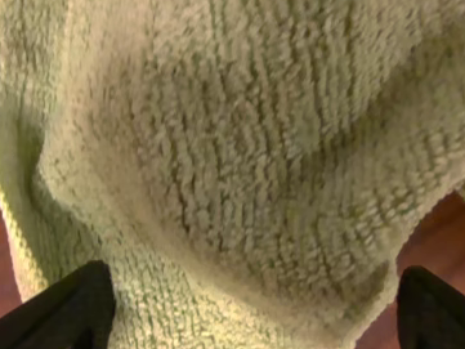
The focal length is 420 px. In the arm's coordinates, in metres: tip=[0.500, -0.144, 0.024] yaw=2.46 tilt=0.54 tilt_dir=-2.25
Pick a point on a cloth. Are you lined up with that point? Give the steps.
Cloth: at (260, 75)
Spot straight below the gripper: (251, 297)
Gap right in the image: about 0.001 m
Gap up in the image: about 0.045 m
Image right, in the arm's axes = (cos(yaw), sin(yaw)) = (cos(2.46), sin(2.46)) = (-0.777, 0.630)
Image up, in the arm's axes = (-sin(yaw), cos(yaw)) = (-0.630, -0.777)
Move = gap right * image right + gap up * image up = 0.001 * (-0.777, 0.630) + 0.045 * (-0.630, -0.777) = (-0.029, -0.034) m
New position = tip + move = (0.500, -0.144) + (-0.029, -0.034) = (0.471, -0.178) m
Distance to move = sqrt((-0.029)^2 + (-0.034)^2) = 0.045 m
Lined up (within 0.02 m)? 0.045 >= 0.02, so no
